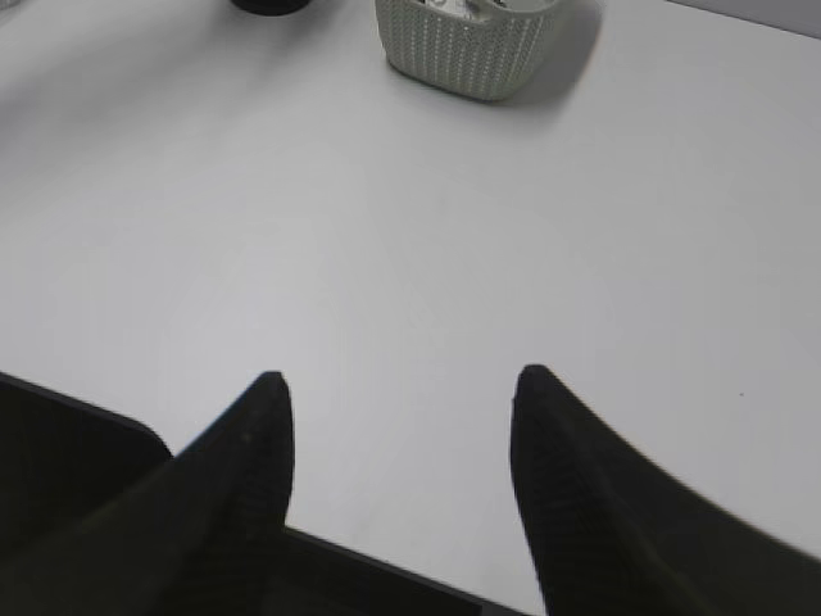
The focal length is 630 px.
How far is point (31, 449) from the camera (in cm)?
32.9
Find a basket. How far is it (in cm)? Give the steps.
Location: (480, 54)
Endpoints: (385, 50), (549, 50)
Size in pixels = 549 − 385 = 164 px
True size ≈ 12.9 cm
Distance = focal length × true size ÷ size in pixels = 630 × 12.9 ÷ 164 = 49.6 cm
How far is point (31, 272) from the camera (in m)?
0.390
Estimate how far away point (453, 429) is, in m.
0.351
